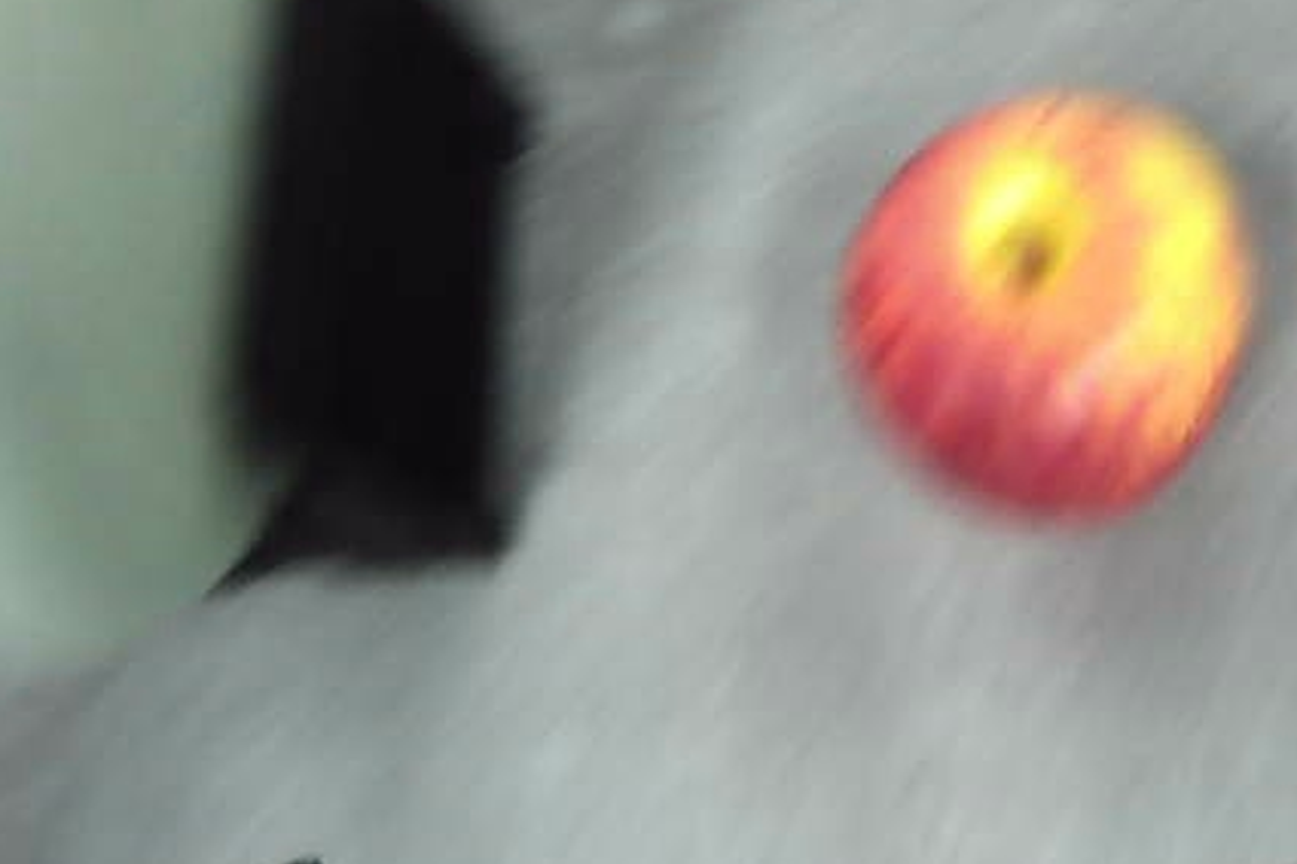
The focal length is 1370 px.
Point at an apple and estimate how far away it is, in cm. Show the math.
Position in the image: (1051, 300)
Edges: (898, 178), (1213, 414)
Apparent span = sqrt((1213 - 898)^2 + (414 - 178)^2) = 394 px
Physical span: about 7.2 cm
Depth = focal length * physical span / apparent span = 1370 * 7.2 / 394 = 25.0 cm
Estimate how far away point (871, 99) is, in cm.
32.4
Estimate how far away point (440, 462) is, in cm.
29.4
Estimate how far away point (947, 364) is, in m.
0.241
